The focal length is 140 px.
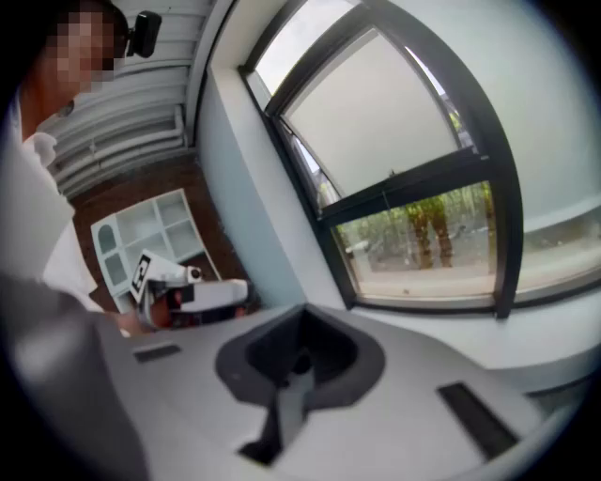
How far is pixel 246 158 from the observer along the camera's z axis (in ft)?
2.231

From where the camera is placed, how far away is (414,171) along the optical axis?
1.360 ft

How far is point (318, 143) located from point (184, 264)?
1582 millimetres

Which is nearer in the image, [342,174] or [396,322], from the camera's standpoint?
[396,322]

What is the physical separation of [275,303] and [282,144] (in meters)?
1.358

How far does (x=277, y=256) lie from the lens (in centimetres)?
80.4

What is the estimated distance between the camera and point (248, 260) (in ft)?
4.463

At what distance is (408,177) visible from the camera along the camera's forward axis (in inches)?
17.27

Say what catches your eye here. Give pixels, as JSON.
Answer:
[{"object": "blind", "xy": [385, 112]}]

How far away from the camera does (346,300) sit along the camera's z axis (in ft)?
3.042

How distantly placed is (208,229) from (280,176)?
3.984ft

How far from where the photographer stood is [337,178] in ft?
3.167

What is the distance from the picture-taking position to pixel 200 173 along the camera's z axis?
1501mm

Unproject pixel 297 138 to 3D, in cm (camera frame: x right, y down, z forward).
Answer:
(-4.1, -67.3, 85.8)

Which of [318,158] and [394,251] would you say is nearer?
[394,251]

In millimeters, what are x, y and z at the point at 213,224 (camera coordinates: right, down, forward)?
(-1070, -150, 1523)

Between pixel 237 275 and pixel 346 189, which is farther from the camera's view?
pixel 237 275

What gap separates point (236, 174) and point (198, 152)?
1382mm
